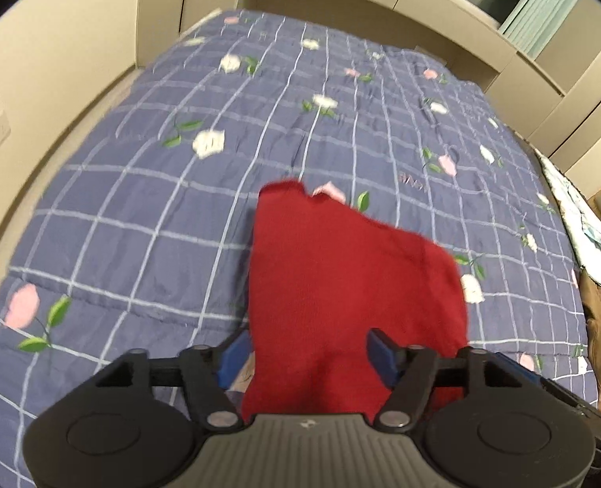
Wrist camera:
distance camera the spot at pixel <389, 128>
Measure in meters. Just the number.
0.492
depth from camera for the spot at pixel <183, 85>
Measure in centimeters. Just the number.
39.7
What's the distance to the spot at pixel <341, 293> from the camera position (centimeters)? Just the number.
22.3
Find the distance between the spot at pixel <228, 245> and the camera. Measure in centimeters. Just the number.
27.5
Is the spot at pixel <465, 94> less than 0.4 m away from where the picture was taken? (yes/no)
No
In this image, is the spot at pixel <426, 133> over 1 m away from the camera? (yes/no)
No
